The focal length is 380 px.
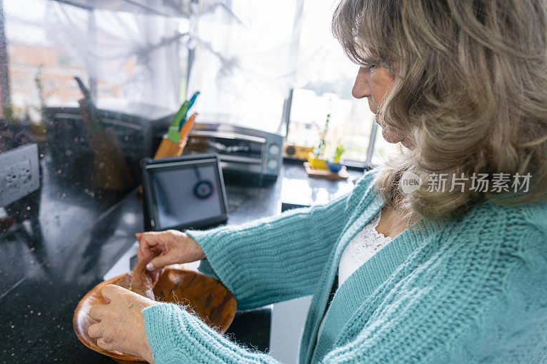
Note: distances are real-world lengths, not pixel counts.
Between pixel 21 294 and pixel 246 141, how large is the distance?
107 centimetres

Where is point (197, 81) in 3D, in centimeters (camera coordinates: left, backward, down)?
(38, -191, -51)

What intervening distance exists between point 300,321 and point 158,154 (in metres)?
0.80

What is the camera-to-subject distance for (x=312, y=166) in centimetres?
198

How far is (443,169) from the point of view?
510mm

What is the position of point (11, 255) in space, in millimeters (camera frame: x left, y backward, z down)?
(539, -782, 151)

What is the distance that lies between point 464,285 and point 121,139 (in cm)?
112

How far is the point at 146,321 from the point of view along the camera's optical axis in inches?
20.8

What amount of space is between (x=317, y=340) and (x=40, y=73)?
811 mm

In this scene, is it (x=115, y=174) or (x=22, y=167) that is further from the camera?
(x=115, y=174)

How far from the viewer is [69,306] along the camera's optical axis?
0.77 metres

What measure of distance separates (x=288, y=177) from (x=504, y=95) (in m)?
1.44

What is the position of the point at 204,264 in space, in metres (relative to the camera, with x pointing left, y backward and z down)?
(0.15, -0.84, 0.18)

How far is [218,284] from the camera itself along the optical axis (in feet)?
2.66

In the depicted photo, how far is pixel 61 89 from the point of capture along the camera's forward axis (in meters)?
0.89

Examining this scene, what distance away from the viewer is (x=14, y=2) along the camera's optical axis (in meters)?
0.71

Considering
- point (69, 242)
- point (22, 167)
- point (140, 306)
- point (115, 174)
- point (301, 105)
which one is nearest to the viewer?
point (140, 306)

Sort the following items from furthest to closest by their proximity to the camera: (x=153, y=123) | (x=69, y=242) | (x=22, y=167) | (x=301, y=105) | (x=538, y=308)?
(x=301, y=105) > (x=153, y=123) > (x=69, y=242) > (x=22, y=167) > (x=538, y=308)

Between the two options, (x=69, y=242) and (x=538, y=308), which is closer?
(x=538, y=308)

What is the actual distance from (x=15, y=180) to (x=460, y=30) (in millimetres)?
814

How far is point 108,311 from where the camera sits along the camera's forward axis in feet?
1.88

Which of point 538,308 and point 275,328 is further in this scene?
point 275,328

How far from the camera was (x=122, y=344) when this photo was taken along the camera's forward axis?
549mm
